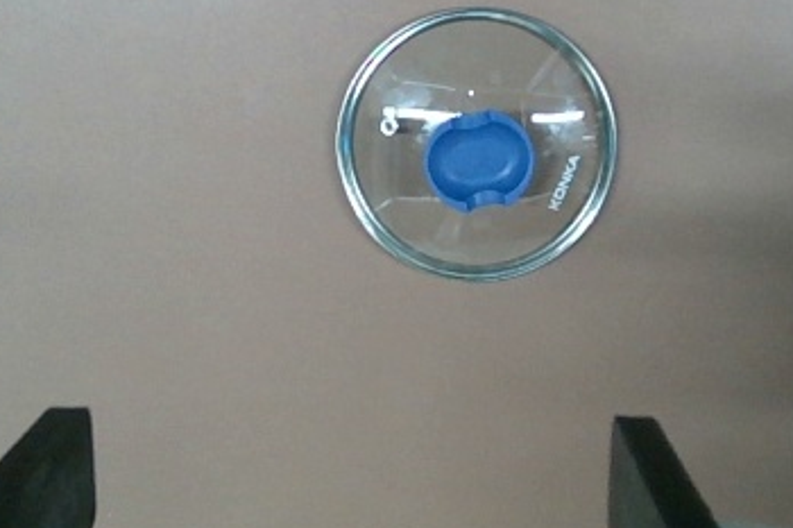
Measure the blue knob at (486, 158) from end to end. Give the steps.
True size ≈ 6.1 cm
Edge pixels: (427, 166), (533, 152)
Size in the image = √((533 − 427)² + (166 − 152)²) = 107 px
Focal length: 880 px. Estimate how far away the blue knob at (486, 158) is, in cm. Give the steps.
Depth = focal length × true size ÷ size in the image = 880 × 6.1 ÷ 107 = 50.2 cm
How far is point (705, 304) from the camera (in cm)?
56.1
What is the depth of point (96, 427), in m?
0.596
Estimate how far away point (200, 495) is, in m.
0.599
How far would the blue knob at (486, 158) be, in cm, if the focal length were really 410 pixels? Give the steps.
Depth = focal length × true size ÷ size in the image = 410 × 6.1 ÷ 107 = 23.4 cm
